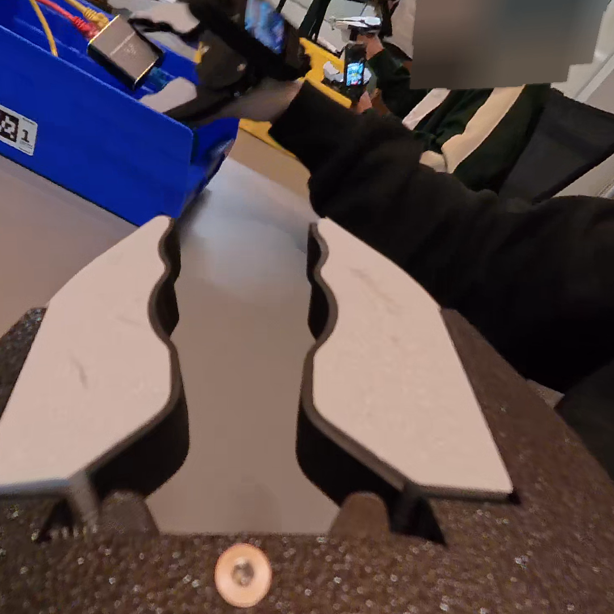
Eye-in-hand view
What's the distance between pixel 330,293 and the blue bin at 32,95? approx. 33.6 centimeters
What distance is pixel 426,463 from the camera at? approx. 7.0 centimeters
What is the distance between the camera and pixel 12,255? approx. 27.5 centimeters
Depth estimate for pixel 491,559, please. approx. 6.1 centimeters
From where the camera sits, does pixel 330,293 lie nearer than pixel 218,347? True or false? true
